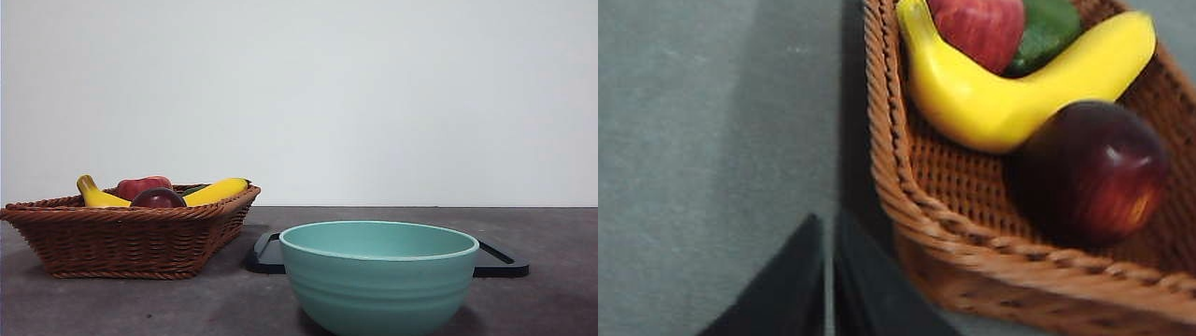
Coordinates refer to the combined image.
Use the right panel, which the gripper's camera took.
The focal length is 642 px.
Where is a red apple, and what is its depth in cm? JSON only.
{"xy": [974, 12], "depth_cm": 34.5}
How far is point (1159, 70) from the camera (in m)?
0.387
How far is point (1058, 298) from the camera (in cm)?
24.1
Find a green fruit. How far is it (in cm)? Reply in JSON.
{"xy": [1049, 26], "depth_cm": 39.7}
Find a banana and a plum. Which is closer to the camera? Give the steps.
Banana: at (1005, 91), depth ≈ 32.4 cm
Plum: at (1093, 169), depth ≈ 28.0 cm
Compare the depths: 28.0 < 32.4
Closer to the camera: plum
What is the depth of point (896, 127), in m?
0.255
